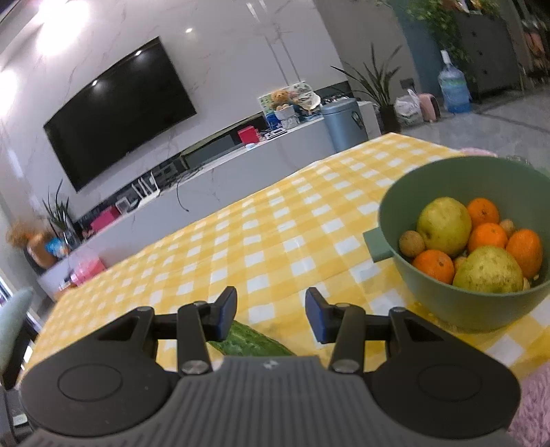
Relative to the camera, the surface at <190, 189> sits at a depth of 166.1 centimetres.
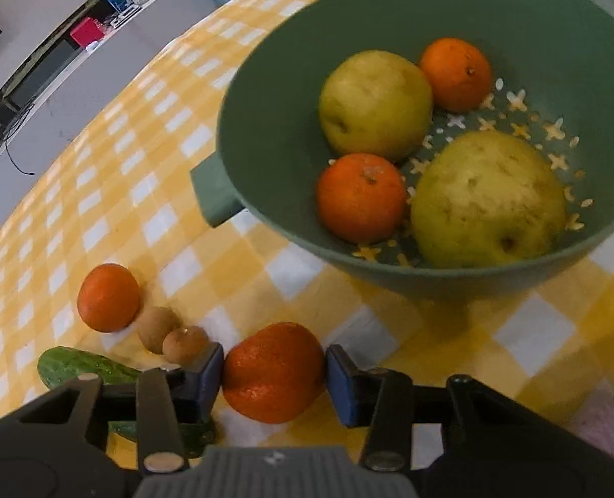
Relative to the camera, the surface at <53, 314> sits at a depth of 27.4 centimetres.
